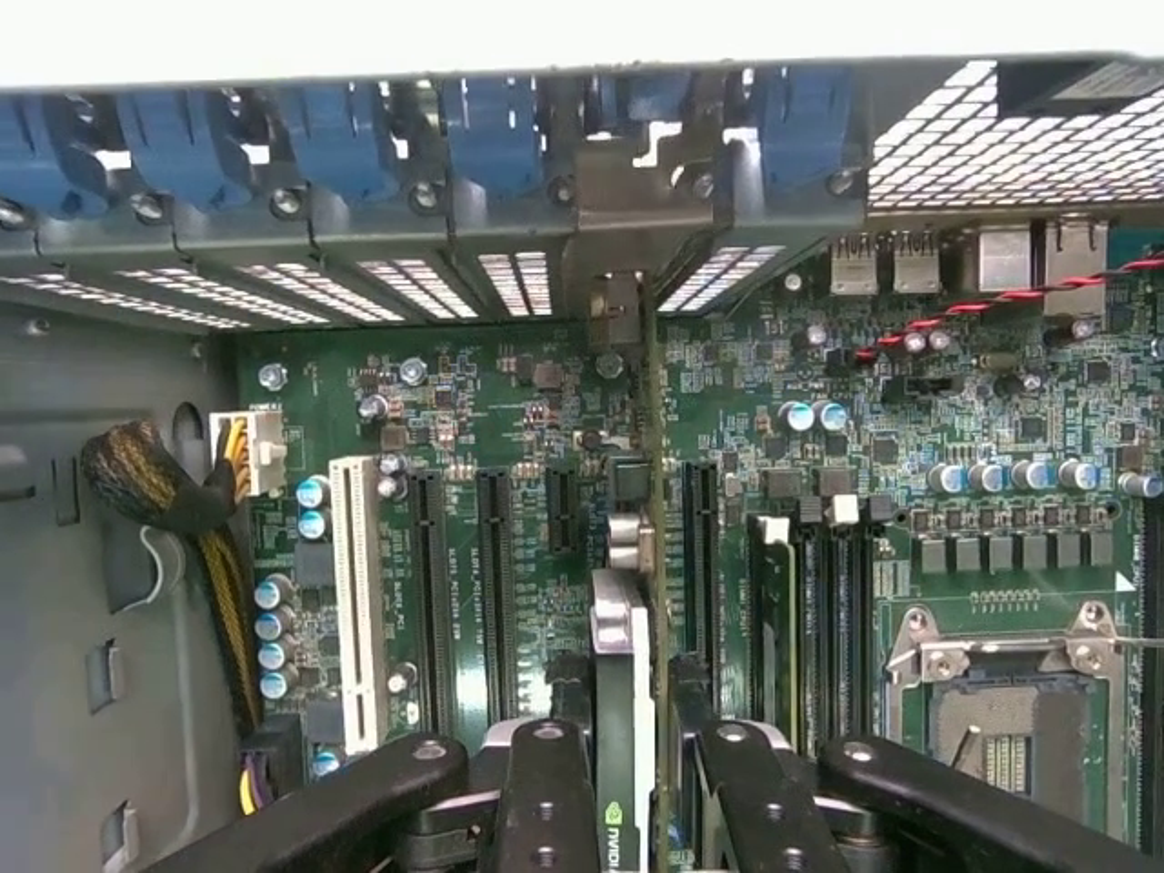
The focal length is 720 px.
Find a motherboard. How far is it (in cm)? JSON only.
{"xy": [912, 541], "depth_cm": 21.9}
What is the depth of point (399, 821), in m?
0.089
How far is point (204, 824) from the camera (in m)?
0.195
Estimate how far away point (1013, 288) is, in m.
0.187
